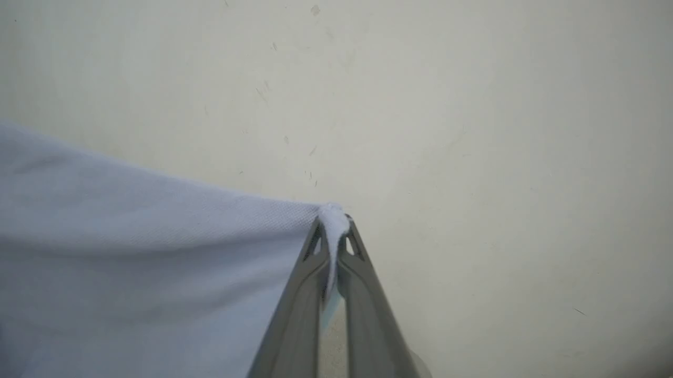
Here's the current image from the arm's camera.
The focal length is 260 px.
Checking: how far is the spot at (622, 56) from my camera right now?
12.9 in.

